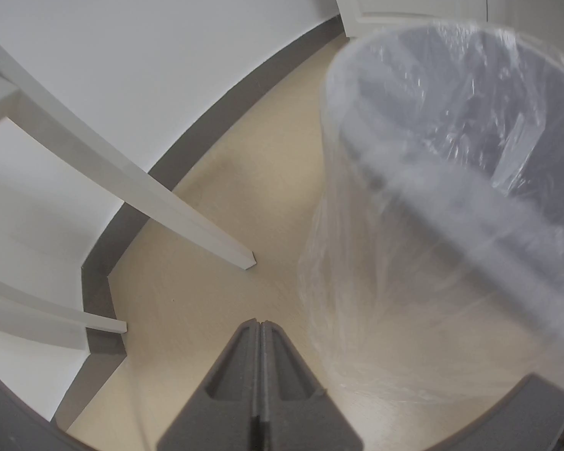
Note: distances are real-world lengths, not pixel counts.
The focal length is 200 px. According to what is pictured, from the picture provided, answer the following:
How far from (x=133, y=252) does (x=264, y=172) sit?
0.45m

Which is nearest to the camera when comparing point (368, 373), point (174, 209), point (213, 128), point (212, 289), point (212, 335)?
point (174, 209)

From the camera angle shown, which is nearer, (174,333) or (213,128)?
(174,333)

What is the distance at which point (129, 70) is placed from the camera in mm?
294

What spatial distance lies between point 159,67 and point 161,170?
0.28 m

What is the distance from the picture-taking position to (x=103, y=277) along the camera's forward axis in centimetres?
45.5

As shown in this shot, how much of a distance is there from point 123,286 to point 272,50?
87.3cm

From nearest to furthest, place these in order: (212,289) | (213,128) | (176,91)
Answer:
(212,289) → (176,91) → (213,128)

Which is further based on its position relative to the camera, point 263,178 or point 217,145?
point 217,145

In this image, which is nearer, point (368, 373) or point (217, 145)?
point (368, 373)

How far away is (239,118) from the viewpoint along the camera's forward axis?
0.58 metres

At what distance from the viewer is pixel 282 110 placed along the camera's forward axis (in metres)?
0.52

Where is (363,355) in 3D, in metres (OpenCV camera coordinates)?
(0.108, 0.165, 0.218)

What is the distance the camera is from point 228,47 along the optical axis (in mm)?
428

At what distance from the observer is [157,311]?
35.5 cm

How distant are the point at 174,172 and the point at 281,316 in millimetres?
489

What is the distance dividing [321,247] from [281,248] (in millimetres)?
68

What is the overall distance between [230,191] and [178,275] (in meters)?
0.22

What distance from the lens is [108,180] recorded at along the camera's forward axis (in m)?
0.12

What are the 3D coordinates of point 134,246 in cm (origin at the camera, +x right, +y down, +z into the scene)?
(-43.4, 6.5, 48.7)

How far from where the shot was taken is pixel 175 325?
1.062 ft

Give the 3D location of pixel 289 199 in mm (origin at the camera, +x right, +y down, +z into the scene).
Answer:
(13, -48, 367)

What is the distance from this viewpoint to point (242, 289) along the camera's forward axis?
0.32m
